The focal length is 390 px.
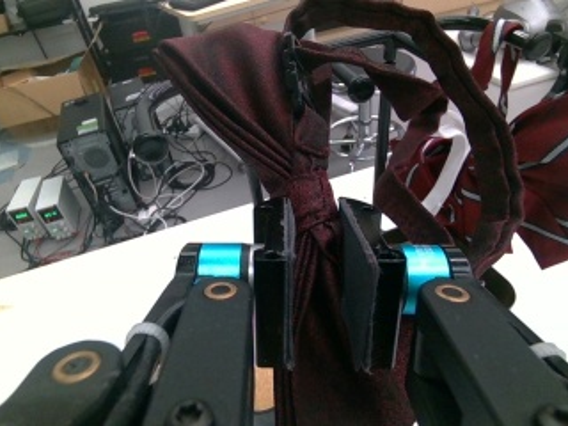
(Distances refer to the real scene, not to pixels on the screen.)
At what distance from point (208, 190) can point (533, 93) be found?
156.1 cm

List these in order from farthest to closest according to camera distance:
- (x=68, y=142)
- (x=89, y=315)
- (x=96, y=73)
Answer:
(x=96, y=73), (x=68, y=142), (x=89, y=315)

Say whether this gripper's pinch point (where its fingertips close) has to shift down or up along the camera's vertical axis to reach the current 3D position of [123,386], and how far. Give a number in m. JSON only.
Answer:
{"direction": "down", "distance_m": 0.017}

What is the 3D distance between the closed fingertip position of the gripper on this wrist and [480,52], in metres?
0.160

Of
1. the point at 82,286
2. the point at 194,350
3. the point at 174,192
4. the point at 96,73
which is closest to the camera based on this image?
the point at 194,350

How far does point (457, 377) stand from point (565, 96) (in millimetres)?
224

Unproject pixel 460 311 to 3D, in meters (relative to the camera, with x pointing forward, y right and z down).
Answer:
(0.062, 0.028, 0.016)

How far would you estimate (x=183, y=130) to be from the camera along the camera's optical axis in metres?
1.950

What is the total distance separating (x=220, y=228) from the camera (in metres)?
0.418

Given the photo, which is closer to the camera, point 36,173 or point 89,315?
point 89,315

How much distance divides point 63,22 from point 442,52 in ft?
9.475

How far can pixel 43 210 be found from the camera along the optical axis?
1.393m

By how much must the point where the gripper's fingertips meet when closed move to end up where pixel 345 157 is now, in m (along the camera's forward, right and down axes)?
(1.505, 0.247, -0.241)

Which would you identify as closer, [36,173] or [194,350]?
[194,350]

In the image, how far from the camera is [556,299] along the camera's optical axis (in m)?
0.286

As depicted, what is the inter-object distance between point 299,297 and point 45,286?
1.266ft

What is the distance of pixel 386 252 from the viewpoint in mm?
80

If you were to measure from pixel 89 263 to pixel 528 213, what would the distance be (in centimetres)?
40.0

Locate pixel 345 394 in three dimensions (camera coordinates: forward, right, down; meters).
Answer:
(0.083, 0.013, 0.039)

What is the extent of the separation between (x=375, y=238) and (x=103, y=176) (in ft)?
4.909

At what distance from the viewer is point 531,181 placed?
0.240 meters

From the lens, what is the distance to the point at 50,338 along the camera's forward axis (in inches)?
12.30

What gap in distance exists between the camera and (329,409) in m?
0.082

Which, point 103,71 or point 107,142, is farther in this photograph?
point 103,71

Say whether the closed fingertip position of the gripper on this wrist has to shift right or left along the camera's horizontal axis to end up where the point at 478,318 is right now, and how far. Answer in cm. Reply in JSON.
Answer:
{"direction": "right", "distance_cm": 2.3}

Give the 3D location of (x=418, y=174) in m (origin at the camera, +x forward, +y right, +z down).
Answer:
(0.281, 0.097, -0.028)

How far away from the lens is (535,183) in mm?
239
